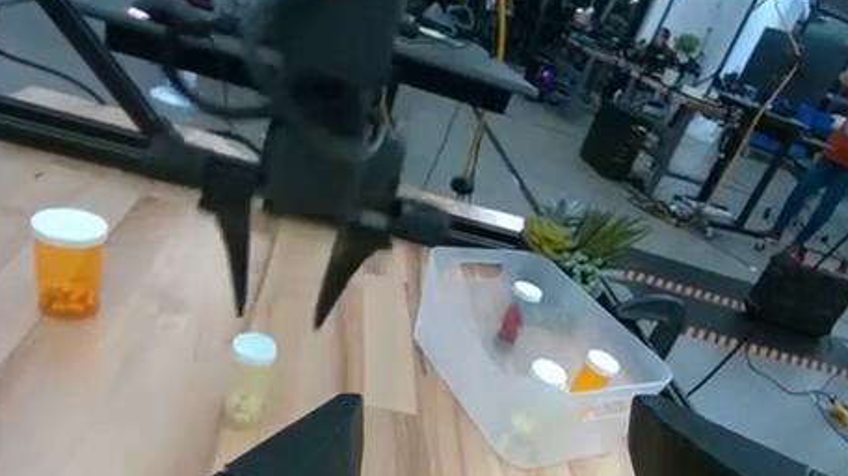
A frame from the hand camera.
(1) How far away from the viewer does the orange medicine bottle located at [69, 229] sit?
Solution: Estimated at 39.3 cm.
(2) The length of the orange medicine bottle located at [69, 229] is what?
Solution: That's around 7.6 cm.
